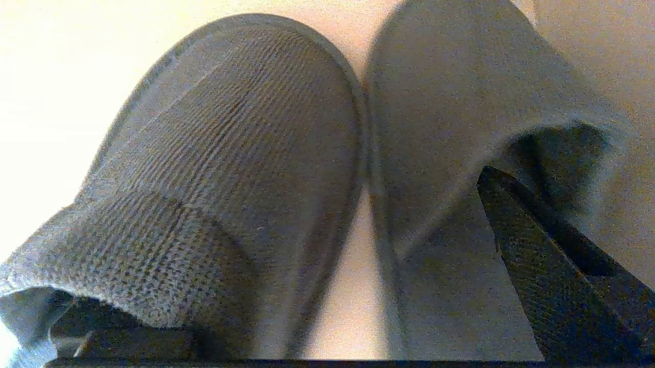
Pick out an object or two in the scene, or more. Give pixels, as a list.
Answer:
- slippers (241,153)

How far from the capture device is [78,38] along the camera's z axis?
0.136 m

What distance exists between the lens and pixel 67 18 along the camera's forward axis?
0.136 m

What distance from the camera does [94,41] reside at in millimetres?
137

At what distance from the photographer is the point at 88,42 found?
0.137 metres

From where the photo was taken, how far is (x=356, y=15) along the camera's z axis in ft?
0.499
